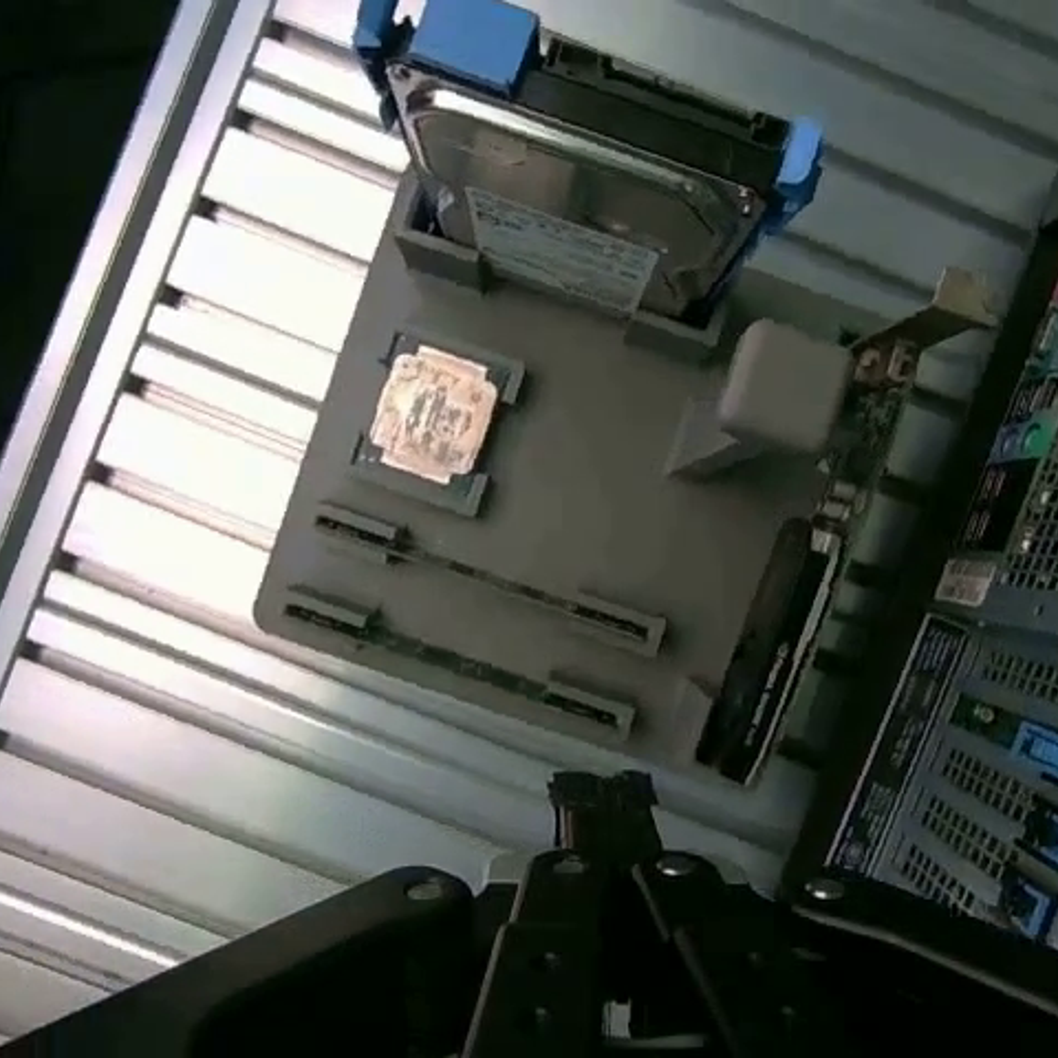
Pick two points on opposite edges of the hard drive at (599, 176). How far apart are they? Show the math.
Physical size ~ 10.7 cm
Edges: (383, 91), (758, 239)
Size in the image = sqrt((758 - 383)**2 + (239 - 91)**2) = 403 px
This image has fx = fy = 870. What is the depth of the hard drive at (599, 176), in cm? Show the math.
Depth = focal length * physical size / size in the image = 870 * 10.7 / 403 = 23.1 cm
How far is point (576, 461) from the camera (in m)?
0.355
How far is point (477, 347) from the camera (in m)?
0.343
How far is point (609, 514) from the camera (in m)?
0.355
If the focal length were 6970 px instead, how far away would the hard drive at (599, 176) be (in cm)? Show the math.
Depth = focal length * physical size / size in the image = 6970 * 10.7 / 403 = 185.1 cm
